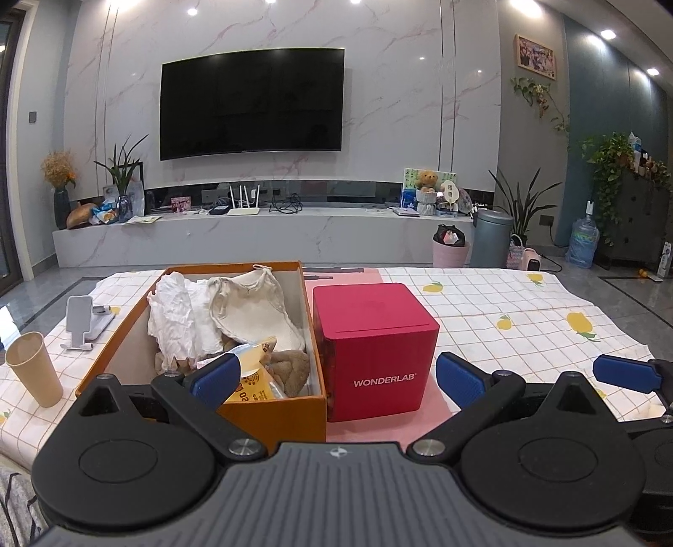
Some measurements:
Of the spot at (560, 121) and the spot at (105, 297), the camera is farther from the spot at (560, 121).
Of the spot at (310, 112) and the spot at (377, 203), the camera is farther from the spot at (377, 203).
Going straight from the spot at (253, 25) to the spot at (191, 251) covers 1.55 m.
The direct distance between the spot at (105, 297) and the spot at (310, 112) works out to 1.58 m.
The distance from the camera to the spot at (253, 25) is 1.48 m.
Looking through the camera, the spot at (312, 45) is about 1.58 m away.
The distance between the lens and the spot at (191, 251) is 1.80 m.
